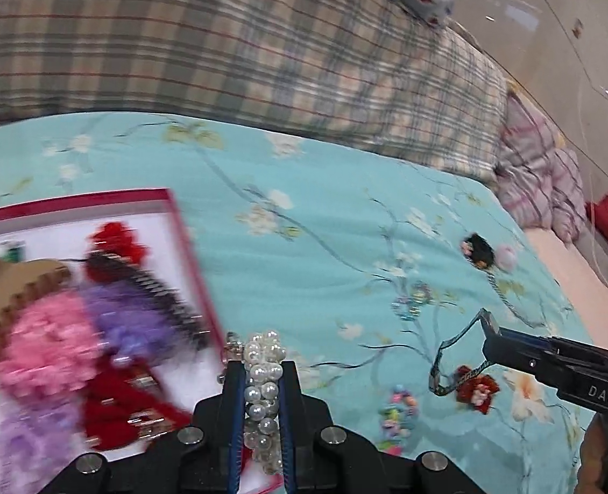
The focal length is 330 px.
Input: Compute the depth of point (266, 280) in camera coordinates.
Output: I'd estimate 0.327 metres.
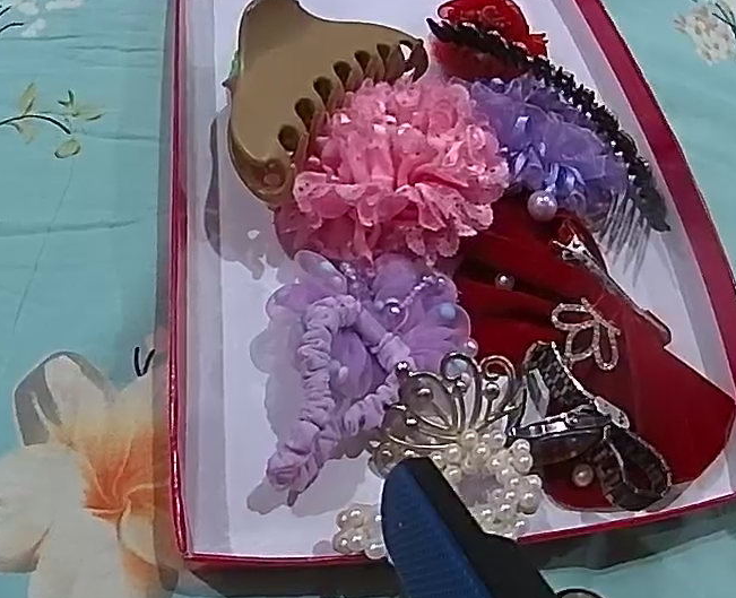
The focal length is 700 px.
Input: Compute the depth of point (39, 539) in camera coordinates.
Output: I'd estimate 0.185 metres.
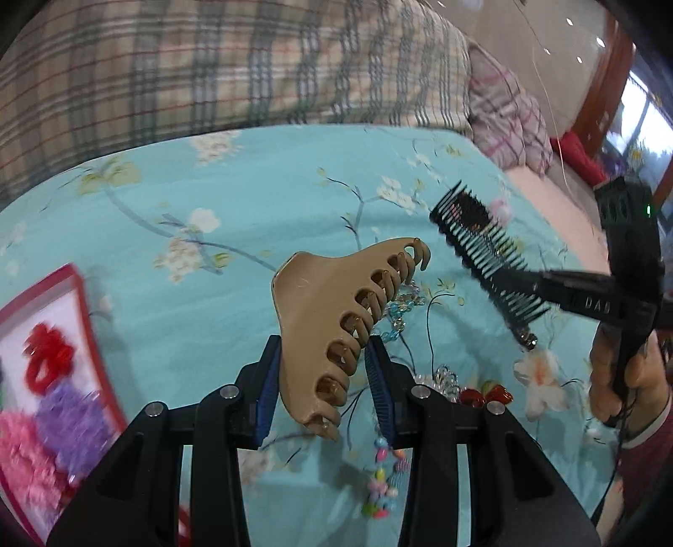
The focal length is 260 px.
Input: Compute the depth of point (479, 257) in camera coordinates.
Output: I'd estimate 0.181 metres.
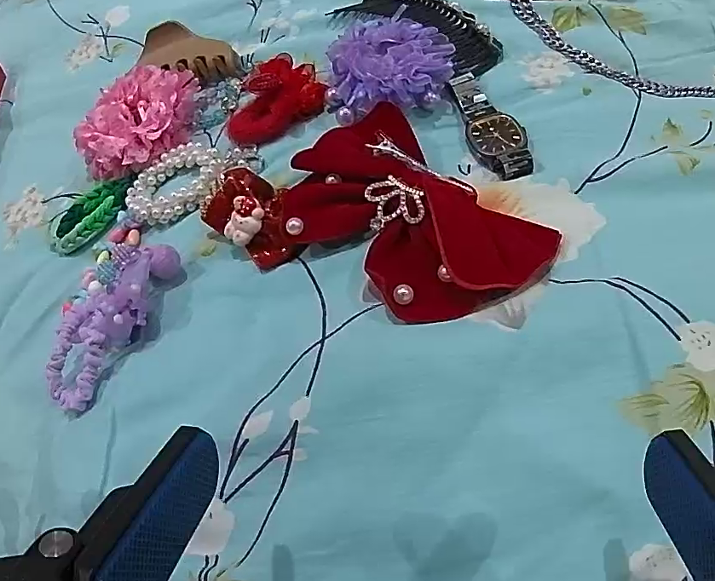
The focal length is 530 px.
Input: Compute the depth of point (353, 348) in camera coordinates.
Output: I'd estimate 0.191 metres.
